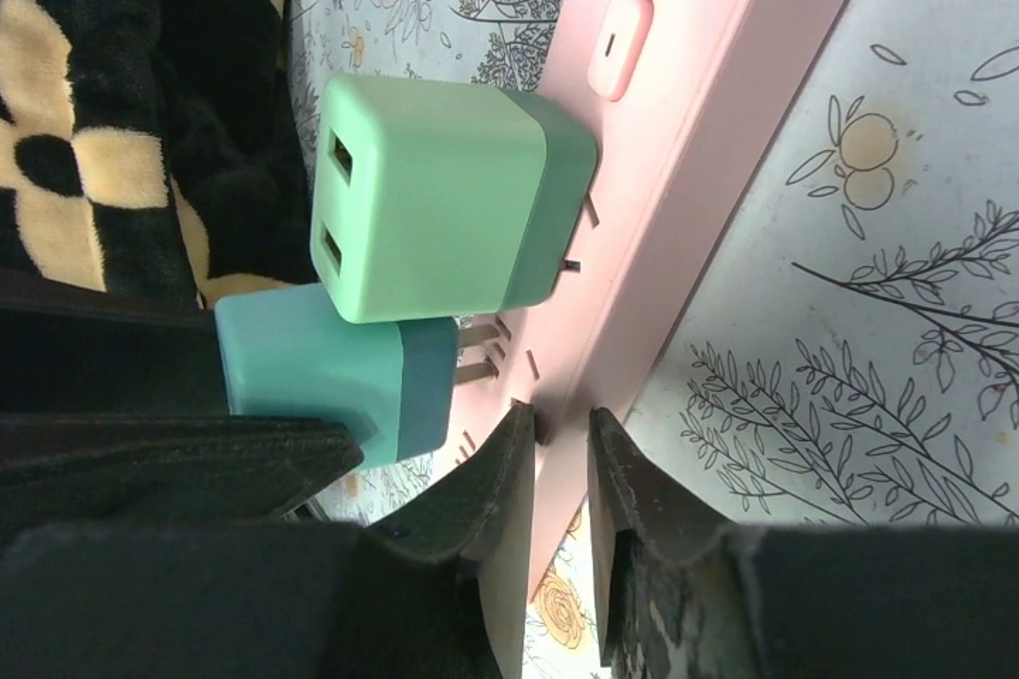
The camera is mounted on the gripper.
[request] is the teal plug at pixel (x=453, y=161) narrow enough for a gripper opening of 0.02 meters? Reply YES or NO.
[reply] NO
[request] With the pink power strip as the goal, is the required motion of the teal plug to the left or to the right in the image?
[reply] right
